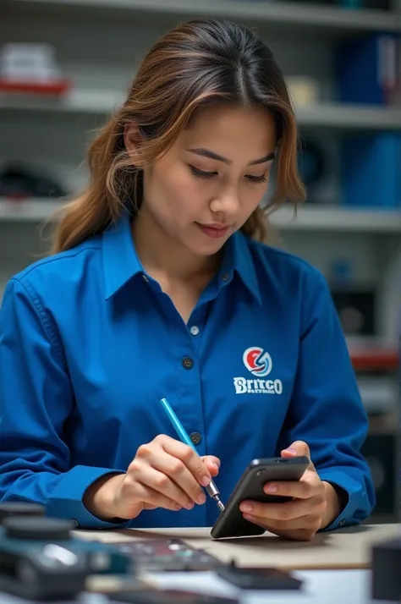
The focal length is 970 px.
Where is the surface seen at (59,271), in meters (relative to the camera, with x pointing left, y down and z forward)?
(0.22, -0.05, 1.54)

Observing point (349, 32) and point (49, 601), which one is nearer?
point (49, 601)

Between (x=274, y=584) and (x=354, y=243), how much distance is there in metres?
3.11

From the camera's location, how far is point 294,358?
160 cm

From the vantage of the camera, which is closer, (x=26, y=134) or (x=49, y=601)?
(x=49, y=601)

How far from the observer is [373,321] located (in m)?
3.87

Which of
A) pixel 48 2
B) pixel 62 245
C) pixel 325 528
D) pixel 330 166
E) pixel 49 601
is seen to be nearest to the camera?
pixel 49 601

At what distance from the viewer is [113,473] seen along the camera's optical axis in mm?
1336

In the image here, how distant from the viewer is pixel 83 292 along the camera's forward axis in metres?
1.53

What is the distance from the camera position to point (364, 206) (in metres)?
3.75

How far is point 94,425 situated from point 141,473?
0.27 metres

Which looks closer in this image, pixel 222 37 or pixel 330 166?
pixel 222 37

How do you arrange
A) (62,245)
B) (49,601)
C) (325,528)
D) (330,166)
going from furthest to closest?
(330,166) → (62,245) → (325,528) → (49,601)

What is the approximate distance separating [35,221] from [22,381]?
84.3 inches

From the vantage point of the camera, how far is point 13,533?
36.2 inches

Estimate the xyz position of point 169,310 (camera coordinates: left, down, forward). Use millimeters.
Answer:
(49, 14, 1535)

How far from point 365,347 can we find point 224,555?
98.8 inches

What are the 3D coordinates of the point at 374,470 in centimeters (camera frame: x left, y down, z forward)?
(-60, 58, 335)

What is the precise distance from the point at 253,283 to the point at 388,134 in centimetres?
228

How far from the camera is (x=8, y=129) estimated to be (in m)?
3.52

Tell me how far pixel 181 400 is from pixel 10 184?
1.98 meters

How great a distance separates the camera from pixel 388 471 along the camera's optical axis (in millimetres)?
3367

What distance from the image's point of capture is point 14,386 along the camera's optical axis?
1.43m
